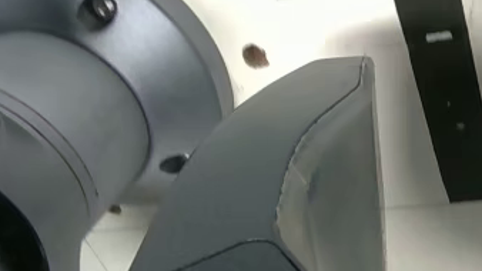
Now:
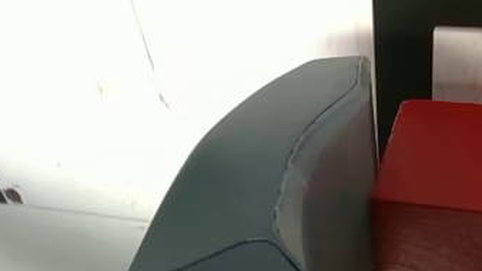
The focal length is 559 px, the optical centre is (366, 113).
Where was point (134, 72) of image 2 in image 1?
out of view
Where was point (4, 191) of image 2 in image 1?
out of view
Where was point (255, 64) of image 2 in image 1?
out of view
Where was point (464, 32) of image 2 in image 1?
out of view
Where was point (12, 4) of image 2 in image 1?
out of view
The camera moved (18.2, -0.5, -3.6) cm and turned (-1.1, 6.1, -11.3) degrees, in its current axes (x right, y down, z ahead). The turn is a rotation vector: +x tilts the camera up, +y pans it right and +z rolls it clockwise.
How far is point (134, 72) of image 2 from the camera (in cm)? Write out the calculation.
Match in image 1: out of view, so can't triangulate
Depth ≈ 19.4 cm
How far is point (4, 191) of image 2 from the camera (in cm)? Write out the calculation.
Match in image 1: out of view, so can't triangulate
Depth ≈ 24.2 cm
